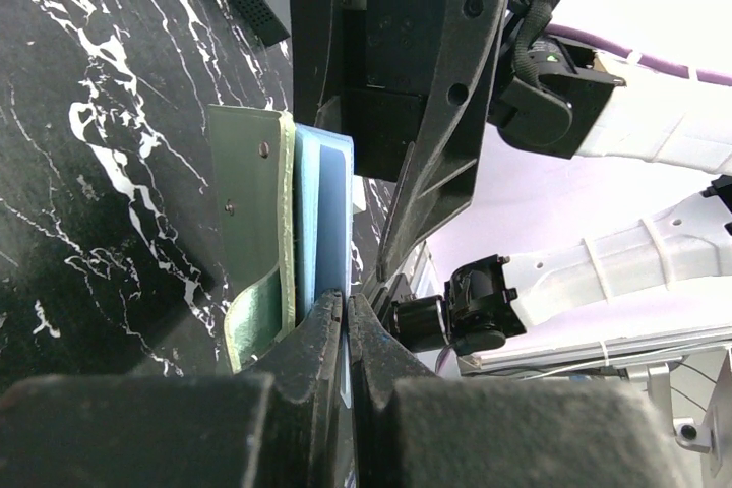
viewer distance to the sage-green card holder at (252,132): 5.1 inches.
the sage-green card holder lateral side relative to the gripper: Left.
